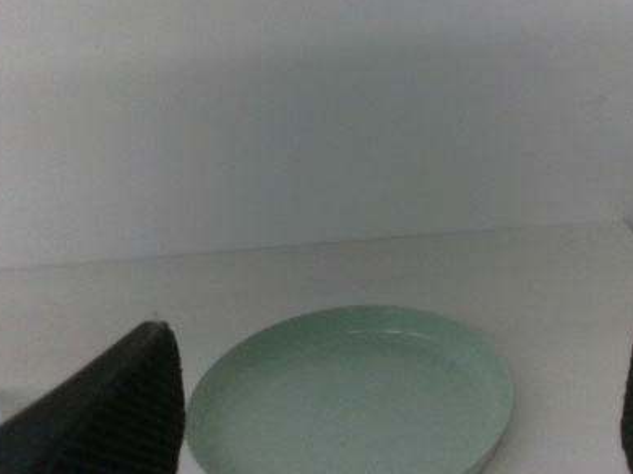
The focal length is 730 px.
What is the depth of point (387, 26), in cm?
61.0
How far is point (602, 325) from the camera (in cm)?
50.9
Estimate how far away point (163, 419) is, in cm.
10.8
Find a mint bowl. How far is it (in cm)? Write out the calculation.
Location: (351, 392)
Edge pixels: (195, 389), (512, 389)
Apparent size = 512 - 195 = 317 px
Actual size ~ 19.2 cm
Distance = focal length * actual size / apparent size = 730 * 19.2 / 317 = 44.2 cm
